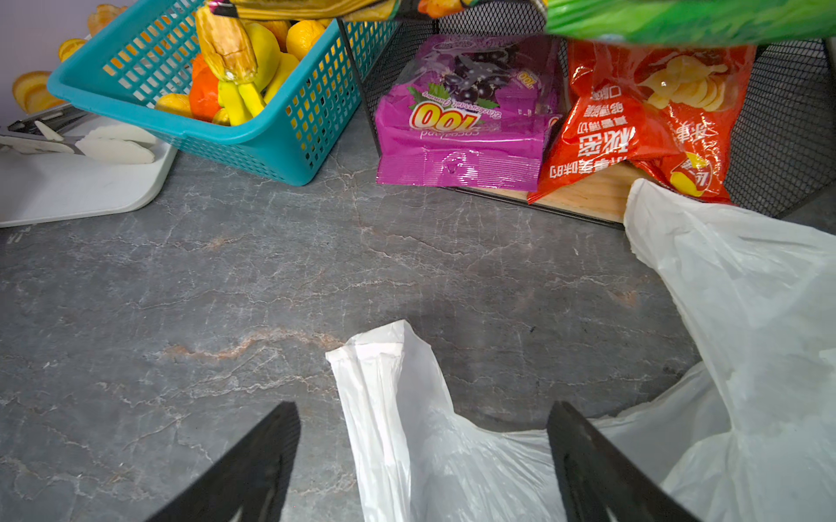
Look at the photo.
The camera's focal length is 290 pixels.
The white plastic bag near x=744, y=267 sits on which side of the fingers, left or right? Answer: Right.
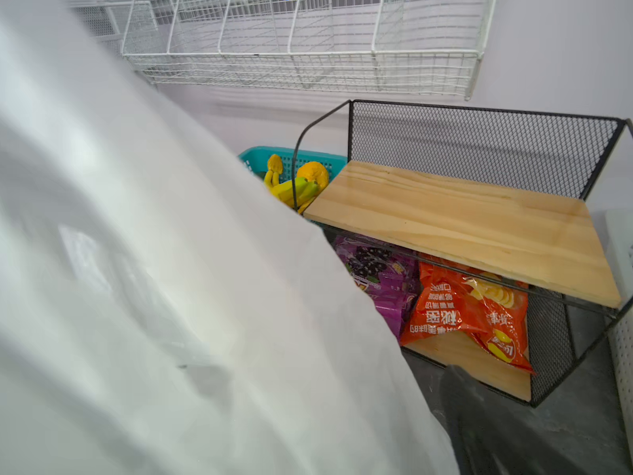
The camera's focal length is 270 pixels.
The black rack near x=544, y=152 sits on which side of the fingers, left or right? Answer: Right.
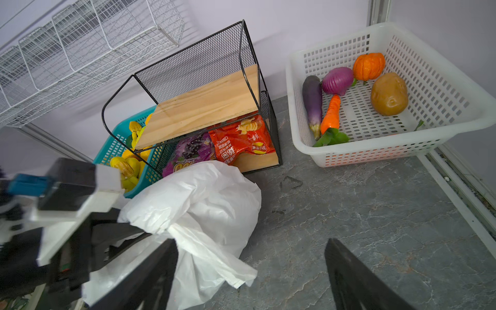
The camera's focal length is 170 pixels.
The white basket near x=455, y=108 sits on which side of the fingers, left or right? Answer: Right.
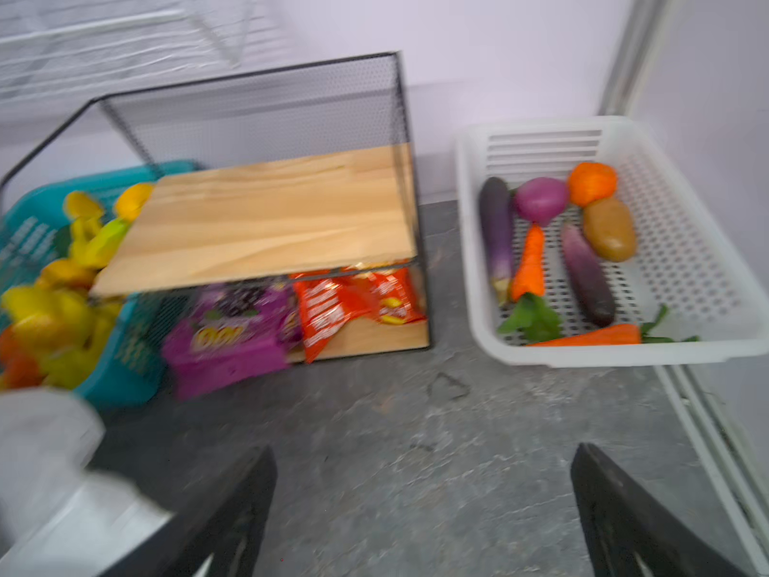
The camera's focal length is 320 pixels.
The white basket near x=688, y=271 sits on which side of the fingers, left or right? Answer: Right.
